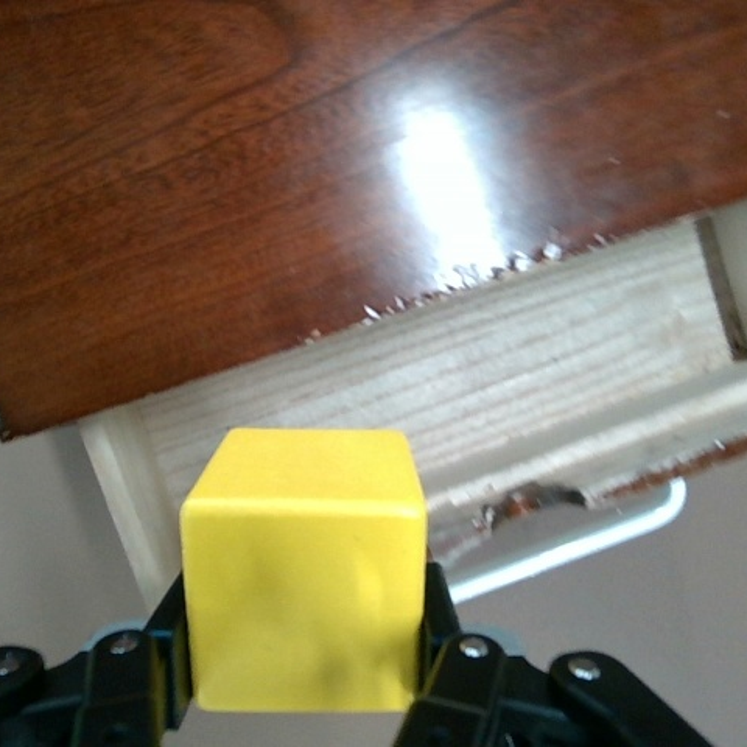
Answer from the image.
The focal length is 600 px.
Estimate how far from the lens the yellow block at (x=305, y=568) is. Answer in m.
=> 0.124
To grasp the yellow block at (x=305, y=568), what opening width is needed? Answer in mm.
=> 50
